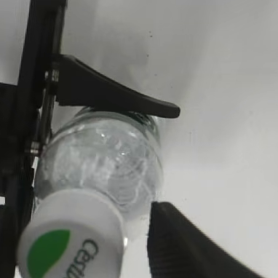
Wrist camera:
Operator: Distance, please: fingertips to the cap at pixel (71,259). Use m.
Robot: 0.033
